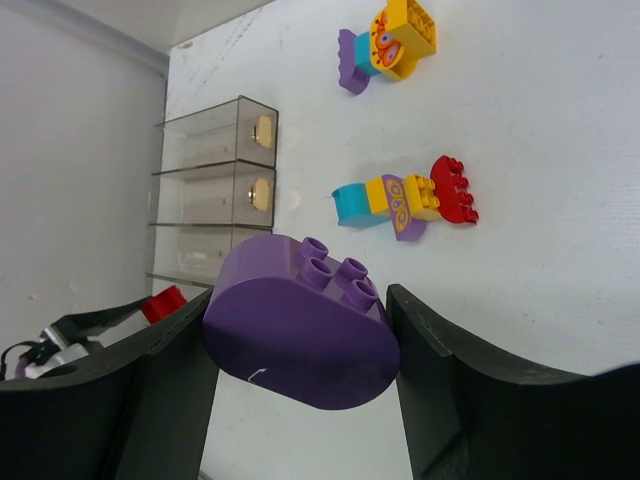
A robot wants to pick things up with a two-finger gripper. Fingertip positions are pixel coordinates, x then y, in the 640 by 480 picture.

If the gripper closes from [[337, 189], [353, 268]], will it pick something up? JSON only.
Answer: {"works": false, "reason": "off_balance"}

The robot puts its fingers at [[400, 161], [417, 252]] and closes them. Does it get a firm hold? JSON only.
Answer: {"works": true}

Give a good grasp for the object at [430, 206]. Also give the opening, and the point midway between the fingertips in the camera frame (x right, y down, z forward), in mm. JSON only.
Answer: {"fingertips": [[392, 167], [412, 252]], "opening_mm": 85, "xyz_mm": [76, -32, 374]}

